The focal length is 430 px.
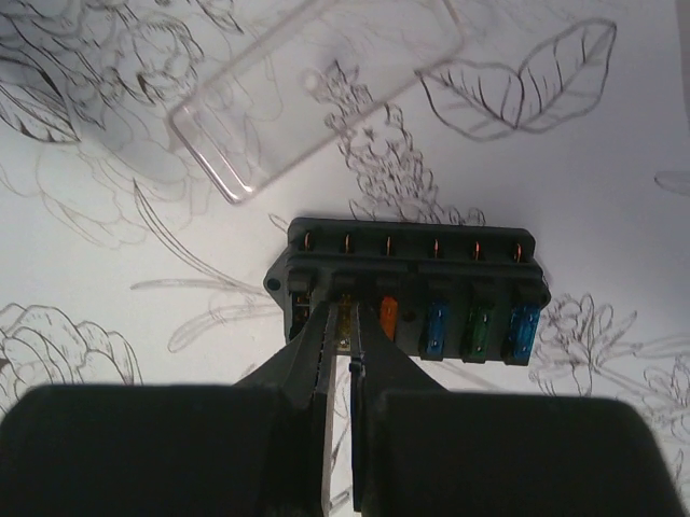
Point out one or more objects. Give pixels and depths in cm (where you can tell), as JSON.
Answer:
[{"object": "small yellow fuse", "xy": [345, 315], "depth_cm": 12.9}, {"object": "clear plastic cover", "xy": [313, 92]}, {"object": "fuse box", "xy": [431, 291], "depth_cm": 14.5}]

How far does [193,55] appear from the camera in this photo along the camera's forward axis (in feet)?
0.490

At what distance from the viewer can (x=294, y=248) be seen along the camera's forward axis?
0.160 metres

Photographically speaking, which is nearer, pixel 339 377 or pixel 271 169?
pixel 339 377

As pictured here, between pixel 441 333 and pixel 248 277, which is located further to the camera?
pixel 248 277

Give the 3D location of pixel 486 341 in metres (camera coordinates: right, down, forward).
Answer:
(0.049, 0.029, 0.149)

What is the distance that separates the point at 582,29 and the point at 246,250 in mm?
145

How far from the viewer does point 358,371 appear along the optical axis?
0.087m

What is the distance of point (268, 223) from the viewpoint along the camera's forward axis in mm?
170

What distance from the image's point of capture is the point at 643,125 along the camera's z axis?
14.9 centimetres

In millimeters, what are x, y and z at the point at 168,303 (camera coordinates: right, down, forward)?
(-79, 19, 187)

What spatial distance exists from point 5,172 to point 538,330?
0.230 m

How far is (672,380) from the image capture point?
186 mm

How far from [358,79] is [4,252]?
0.552 ft

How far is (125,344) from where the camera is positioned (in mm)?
196

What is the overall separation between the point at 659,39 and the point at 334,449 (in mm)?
164

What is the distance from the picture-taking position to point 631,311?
0.175 metres

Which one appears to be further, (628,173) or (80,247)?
(80,247)
